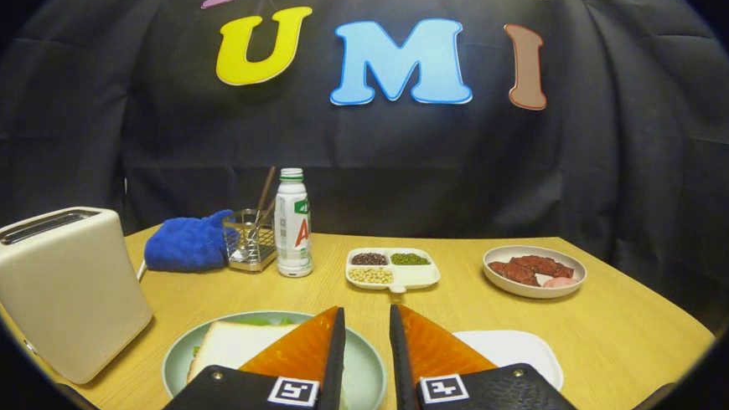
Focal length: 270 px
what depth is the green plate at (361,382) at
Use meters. 0.20
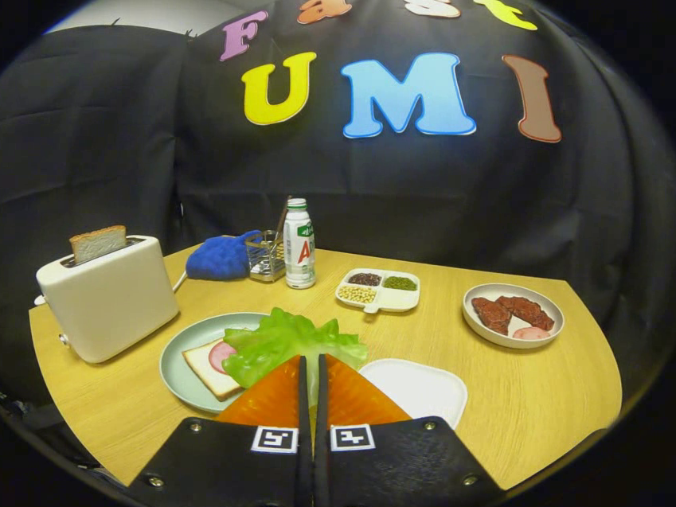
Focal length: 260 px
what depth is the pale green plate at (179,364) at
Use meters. 0.28
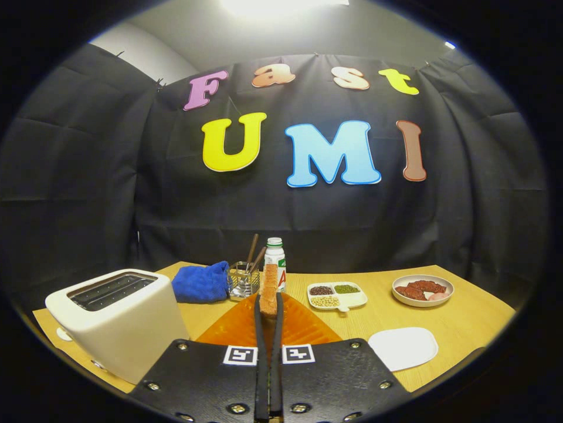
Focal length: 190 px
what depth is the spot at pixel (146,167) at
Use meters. 0.82
